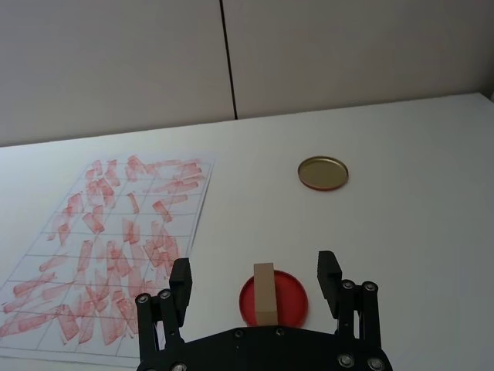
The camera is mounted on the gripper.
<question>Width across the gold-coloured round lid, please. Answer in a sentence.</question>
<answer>That'd be about 0.064 m.</answer>
